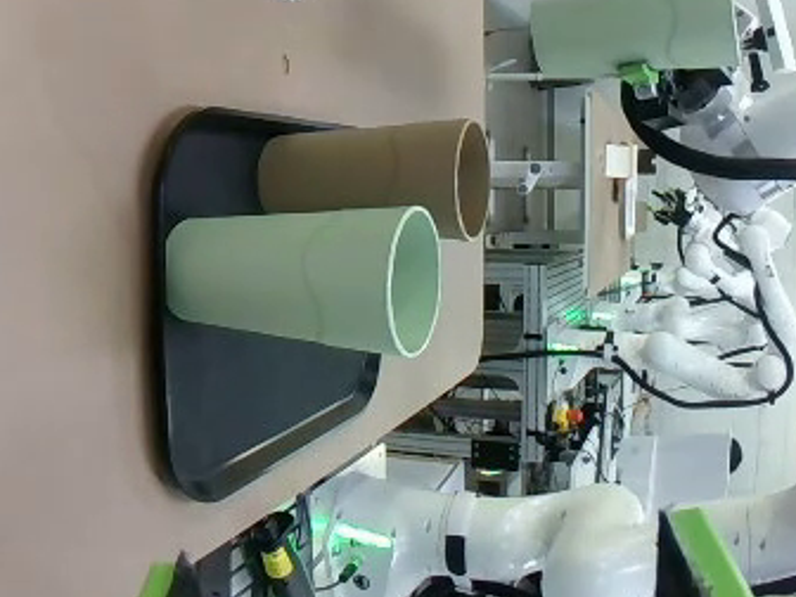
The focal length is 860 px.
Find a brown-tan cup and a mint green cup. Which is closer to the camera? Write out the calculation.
Brown-tan cup: pixel (408, 164), depth ≈ 55.9 cm
Mint green cup: pixel (349, 280), depth ≈ 43.5 cm
Compare the depths: 43.5 < 55.9
Closer to the camera: mint green cup
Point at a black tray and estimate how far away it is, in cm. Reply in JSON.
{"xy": [245, 399], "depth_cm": 60.6}
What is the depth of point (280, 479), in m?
0.674
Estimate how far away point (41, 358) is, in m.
0.409
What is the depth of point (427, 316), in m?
0.495
